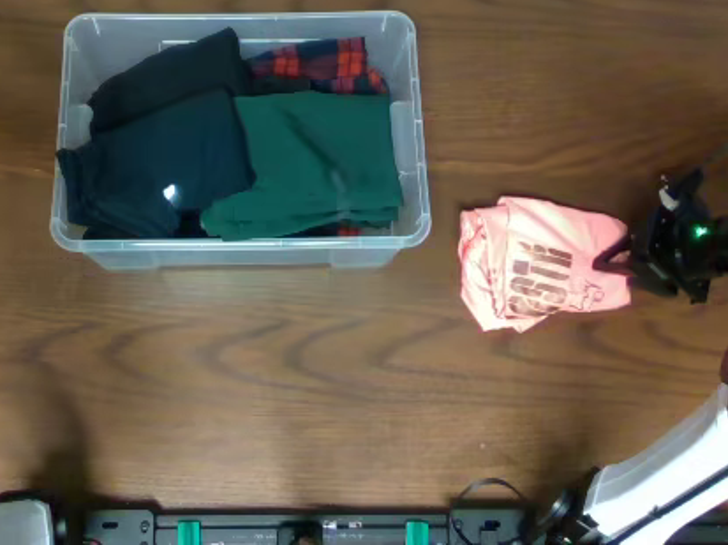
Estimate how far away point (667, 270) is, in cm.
80.9
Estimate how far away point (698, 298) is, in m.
0.82
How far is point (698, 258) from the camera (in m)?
0.78
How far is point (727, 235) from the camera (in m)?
0.76
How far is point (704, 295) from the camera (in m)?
0.83
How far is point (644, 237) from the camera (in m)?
0.81
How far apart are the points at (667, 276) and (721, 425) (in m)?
0.31
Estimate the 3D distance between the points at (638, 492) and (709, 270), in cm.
27.4
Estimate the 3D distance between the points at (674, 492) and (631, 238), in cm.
34.2
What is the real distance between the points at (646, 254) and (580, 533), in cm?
28.8
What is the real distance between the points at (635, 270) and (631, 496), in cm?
27.8
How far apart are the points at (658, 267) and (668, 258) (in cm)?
1.3
